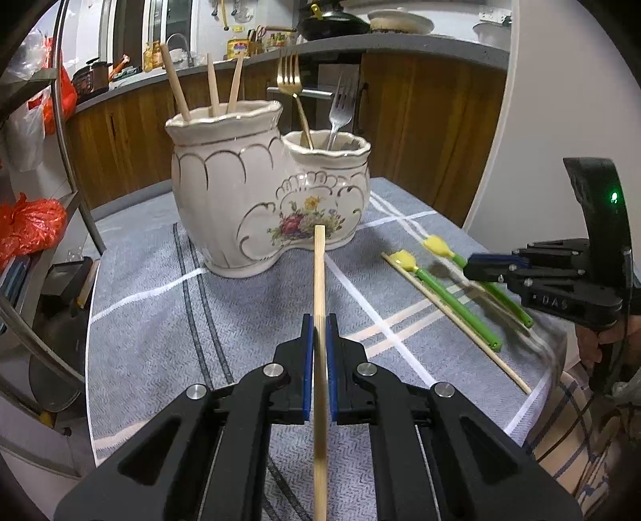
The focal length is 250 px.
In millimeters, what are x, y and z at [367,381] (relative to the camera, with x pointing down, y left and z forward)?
(39, -16, 73)

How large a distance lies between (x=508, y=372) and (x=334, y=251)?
0.647ft

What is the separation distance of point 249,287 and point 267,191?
83 mm

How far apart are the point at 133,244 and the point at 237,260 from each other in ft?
0.505

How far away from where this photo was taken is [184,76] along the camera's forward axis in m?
0.948

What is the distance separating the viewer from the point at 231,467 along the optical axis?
0.128 ft

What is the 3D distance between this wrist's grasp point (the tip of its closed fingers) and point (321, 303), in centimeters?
1.5

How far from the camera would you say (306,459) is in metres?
0.106

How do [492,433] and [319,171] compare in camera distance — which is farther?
[319,171]

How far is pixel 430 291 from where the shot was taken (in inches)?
8.11

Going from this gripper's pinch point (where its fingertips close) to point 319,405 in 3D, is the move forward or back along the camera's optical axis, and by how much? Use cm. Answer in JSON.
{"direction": "back", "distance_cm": 3.2}

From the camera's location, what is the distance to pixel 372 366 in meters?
0.080

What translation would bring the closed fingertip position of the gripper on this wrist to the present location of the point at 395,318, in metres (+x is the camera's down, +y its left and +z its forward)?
(0.009, -0.061, 0.053)

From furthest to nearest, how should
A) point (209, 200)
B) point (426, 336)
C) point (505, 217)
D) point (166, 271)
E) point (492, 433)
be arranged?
point (505, 217) > point (166, 271) > point (426, 336) > point (209, 200) > point (492, 433)

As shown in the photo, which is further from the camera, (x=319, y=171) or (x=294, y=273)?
(x=294, y=273)

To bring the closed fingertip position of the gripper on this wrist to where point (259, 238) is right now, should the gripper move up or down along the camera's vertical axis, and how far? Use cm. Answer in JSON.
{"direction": "up", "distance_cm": 5.3}

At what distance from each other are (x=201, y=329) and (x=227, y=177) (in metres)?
0.110

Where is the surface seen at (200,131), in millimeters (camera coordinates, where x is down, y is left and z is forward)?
(-77, 68, 118)

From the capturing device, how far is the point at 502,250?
29.5cm

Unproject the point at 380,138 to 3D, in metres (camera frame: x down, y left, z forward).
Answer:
(-0.317, -0.160, 0.557)

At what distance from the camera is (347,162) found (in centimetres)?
17.9

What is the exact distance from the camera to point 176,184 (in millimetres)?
144

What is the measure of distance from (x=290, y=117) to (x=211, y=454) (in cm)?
106.5

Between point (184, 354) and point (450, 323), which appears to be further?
point (450, 323)

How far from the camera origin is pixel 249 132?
131mm

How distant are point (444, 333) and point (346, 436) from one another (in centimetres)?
11.1

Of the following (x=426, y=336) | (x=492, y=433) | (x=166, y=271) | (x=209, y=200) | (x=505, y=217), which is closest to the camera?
(x=492, y=433)
